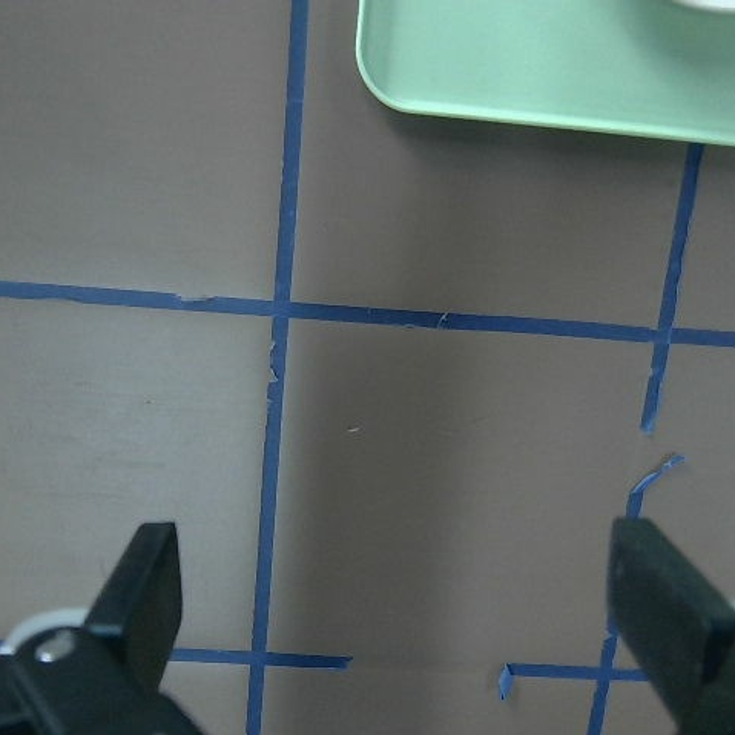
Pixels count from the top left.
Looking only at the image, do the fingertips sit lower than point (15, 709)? No.
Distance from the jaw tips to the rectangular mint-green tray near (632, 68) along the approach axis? The rectangular mint-green tray near (632, 68) is 292 millimeters ahead.
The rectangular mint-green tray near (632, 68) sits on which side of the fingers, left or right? My answer: right.
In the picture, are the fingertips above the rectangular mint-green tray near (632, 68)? No.
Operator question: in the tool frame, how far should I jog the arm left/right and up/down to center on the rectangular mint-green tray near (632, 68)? The in-plane displacement from the gripper axis to the rectangular mint-green tray near (632, 68) amounts to 149 millimeters right and 153 millimeters up.
